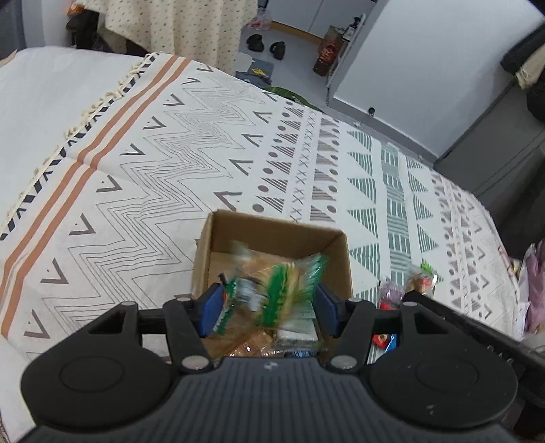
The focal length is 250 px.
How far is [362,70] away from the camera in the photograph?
1199 millimetres

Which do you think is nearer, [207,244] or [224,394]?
[224,394]

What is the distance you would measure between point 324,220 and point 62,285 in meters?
0.408

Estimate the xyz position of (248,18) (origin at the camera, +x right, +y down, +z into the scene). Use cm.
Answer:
(-7.4, -73.5, 67.0)

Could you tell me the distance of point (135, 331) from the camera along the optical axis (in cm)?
7.1

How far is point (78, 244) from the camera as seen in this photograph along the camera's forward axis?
10.95 inches

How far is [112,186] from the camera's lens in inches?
13.42

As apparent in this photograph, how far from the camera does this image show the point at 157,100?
45.6 centimetres

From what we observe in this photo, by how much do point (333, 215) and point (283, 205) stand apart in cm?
9.0

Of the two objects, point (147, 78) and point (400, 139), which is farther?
point (400, 139)

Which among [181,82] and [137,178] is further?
[181,82]

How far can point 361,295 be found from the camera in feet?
1.203

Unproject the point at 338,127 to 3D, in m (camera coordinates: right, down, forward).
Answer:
(0.166, -0.239, 0.563)

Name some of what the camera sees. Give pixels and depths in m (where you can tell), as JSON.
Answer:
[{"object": "brown cardboard box", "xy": [273, 235], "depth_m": 0.291}, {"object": "cream bedspread", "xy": [191, 143], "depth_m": 0.424}, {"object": "green packet", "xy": [279, 290]}, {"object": "bed", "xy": [143, 164], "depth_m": 0.374}]

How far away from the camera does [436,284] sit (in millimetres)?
425

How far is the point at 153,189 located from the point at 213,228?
0.149 m

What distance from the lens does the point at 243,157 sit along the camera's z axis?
1.456 ft

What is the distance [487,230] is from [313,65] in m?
1.734
